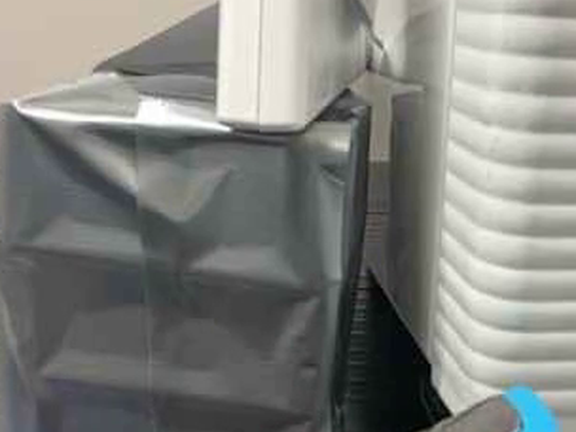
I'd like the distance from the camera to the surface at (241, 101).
7.5 inches.
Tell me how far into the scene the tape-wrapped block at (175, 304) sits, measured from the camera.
8.4 inches.
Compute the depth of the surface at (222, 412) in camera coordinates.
8.7 inches.
